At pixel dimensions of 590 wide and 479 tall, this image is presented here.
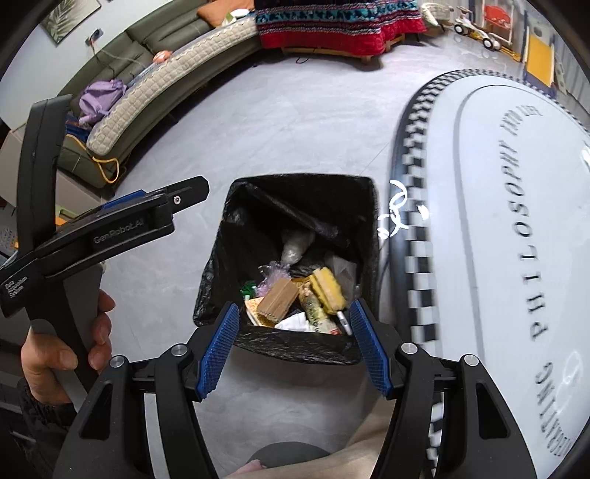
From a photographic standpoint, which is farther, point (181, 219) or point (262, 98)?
point (262, 98)

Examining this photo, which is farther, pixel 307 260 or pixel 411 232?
pixel 307 260

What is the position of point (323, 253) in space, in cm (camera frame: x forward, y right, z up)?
(59.9, 7.7, -1.3)

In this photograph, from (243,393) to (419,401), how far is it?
63.3 centimetres

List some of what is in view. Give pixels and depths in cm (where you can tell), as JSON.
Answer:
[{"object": "white cloth", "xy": [293, 322], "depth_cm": 51.6}, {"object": "round table", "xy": [498, 221]}, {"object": "yellow sponge-like block", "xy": [329, 288], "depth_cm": 49.6}, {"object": "black bag", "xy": [295, 348], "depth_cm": 35.4}]

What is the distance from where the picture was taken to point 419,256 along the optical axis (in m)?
0.150

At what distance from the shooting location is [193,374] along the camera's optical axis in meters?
0.065

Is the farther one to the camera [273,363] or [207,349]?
[273,363]

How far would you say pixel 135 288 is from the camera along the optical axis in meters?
0.794

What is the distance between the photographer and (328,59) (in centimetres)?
107.9

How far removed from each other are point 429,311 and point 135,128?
1616mm

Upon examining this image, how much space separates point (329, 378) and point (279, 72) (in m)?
1.614

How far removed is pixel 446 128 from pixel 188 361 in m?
0.295

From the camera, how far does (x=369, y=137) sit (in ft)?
2.437

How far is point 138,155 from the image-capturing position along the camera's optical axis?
49.50 inches

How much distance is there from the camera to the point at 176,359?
0.066 metres

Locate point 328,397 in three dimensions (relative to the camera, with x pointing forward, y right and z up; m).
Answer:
(0.482, 0.086, -0.378)

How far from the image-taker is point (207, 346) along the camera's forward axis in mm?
78
